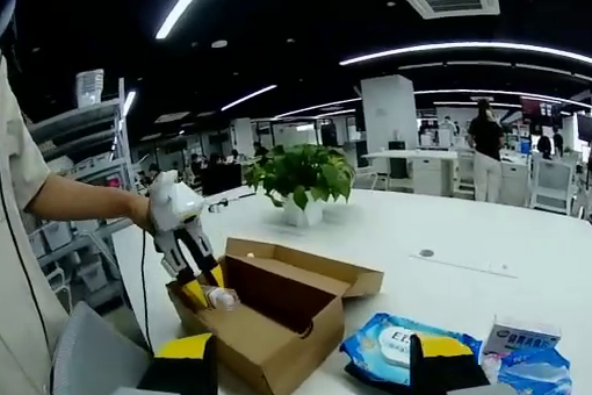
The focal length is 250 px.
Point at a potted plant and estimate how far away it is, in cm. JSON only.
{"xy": [300, 177], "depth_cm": 76.9}
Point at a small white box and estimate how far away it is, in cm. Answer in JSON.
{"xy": [511, 334], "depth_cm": 22.5}
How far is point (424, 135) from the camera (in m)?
4.912
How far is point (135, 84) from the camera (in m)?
2.678
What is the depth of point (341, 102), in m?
5.425
